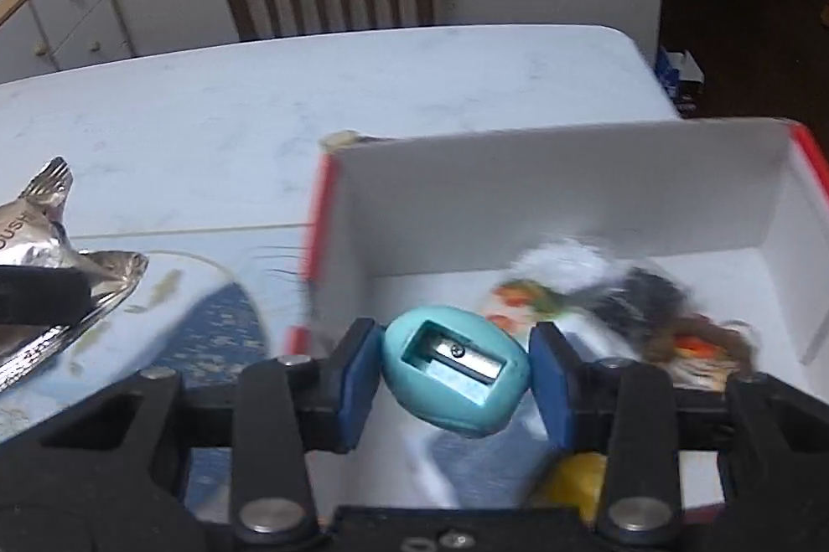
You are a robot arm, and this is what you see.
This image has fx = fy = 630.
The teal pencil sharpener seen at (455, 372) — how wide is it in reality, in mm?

Approximately 32 mm.

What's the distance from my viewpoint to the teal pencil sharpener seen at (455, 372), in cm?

Approximately 13.0 cm.

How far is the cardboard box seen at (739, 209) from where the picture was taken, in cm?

Approximately 37.8 cm.

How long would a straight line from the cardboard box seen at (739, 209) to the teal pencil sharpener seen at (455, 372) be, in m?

Approximately 0.309 m.

